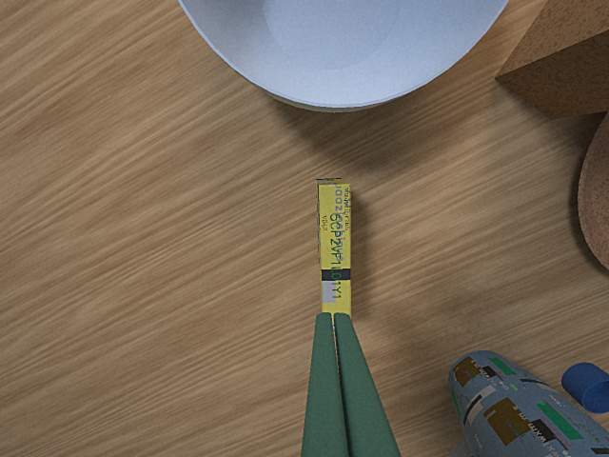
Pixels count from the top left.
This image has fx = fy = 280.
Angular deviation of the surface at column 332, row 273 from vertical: 90 degrees
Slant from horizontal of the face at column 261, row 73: 59 degrees
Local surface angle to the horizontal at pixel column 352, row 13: 0 degrees
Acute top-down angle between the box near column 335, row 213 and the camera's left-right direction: 87 degrees
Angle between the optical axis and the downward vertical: 14 degrees
